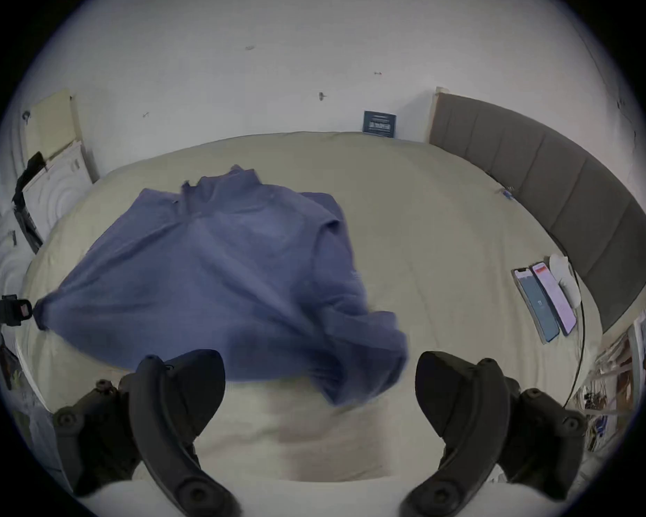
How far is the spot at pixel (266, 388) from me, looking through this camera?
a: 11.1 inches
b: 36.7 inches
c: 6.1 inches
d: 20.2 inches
c
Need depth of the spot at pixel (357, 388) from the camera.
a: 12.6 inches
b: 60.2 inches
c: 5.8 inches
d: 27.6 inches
c
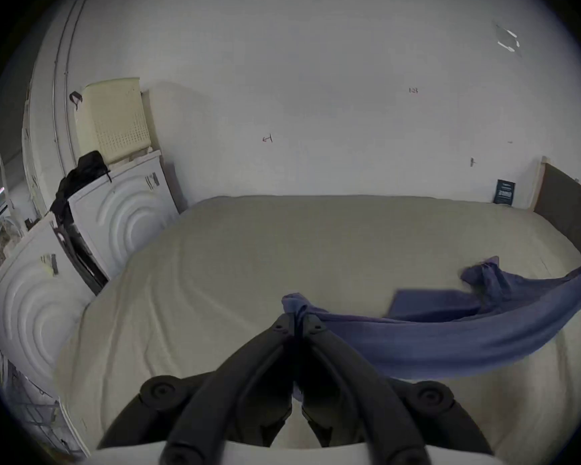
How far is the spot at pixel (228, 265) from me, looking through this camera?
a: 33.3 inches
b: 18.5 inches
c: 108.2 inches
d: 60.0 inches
b
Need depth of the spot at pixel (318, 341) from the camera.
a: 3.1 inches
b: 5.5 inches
a
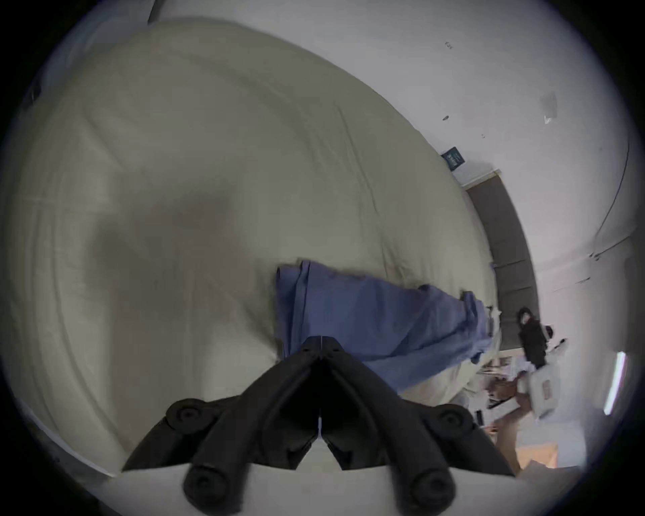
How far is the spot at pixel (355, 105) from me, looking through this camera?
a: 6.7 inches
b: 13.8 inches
b
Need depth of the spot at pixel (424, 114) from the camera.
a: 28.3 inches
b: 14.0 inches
a
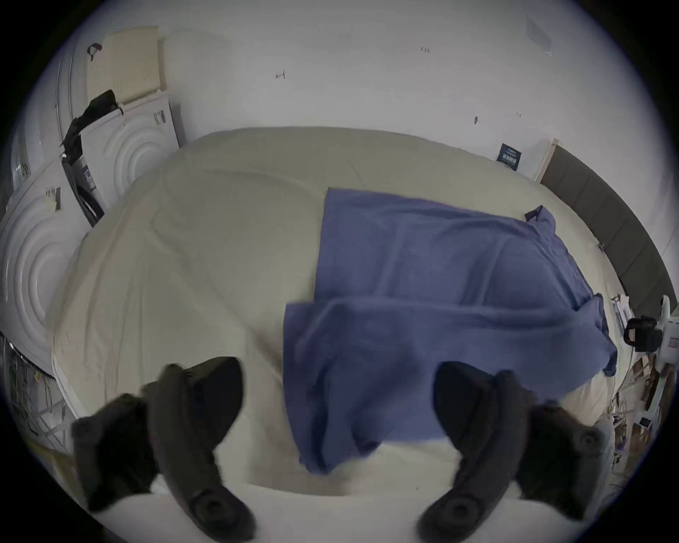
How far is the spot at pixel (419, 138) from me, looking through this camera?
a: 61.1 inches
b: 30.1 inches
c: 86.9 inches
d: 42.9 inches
b
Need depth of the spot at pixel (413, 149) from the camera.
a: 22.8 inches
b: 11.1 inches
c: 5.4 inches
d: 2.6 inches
a
